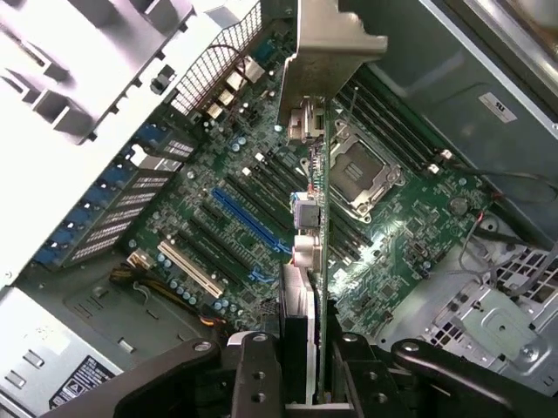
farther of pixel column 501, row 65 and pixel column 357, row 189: Pixel column 357, row 189
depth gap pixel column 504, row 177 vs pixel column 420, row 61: 5.3 centimeters
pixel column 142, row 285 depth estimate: 35.3 centimeters
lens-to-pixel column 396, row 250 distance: 38.6 centimeters
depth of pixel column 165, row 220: 37.7 centimeters
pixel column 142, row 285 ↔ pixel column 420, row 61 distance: 33.9 centimeters
